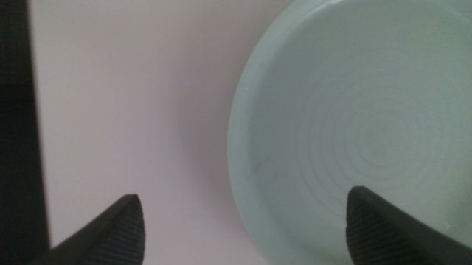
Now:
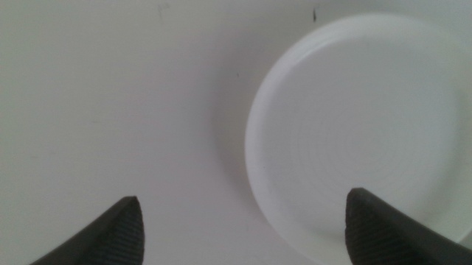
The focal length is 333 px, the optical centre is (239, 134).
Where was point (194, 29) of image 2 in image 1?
out of view
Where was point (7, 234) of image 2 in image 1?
[312, 47]
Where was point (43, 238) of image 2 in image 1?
[358, 61]
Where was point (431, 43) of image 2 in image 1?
out of view
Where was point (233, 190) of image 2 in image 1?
out of view
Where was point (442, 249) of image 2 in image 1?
on the gripper
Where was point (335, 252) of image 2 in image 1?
out of view
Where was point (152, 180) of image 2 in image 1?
out of view
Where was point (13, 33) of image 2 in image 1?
out of view
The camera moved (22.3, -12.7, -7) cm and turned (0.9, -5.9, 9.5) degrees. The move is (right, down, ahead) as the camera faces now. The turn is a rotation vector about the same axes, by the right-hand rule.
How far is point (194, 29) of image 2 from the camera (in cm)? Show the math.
Match in image 1: out of view, so can't triangulate
Depth by eye ~ 24.5 cm
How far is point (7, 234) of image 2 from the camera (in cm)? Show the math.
Match in image 1: (312, 47)
Lens distortion: small
Without the rotation = (312, 47) rotated by (-0.9, 5.9, -9.5) degrees = (333, 36)
Disparity in x = 333 - 7 = 326 px
Pixels from centre = 333 - 239 = 94 px
Depth = (focal length * move right - pixels from centre * move ahead) / disparity = (333 * 22.3 - 94 * (-7)) / 326 = (7425.9 - (-658)) / 326 = 8083.9 / 326 = 24.8 cm
